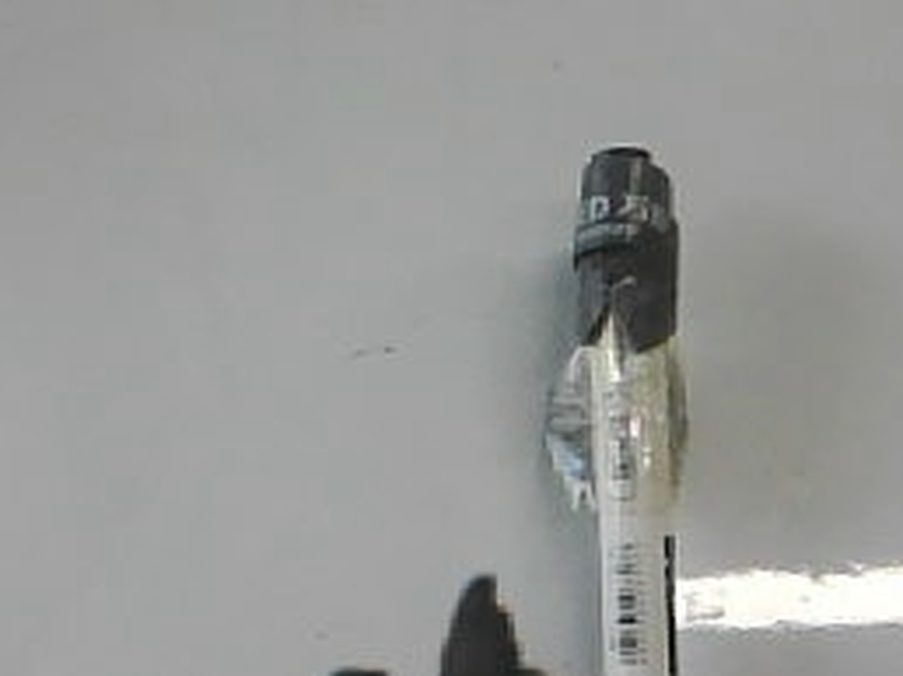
How wide is the black cap, for grasping purposes?
I'd estimate 2.0cm.
Need to know how long the black cap is before moving on.
Around 3.5cm long.
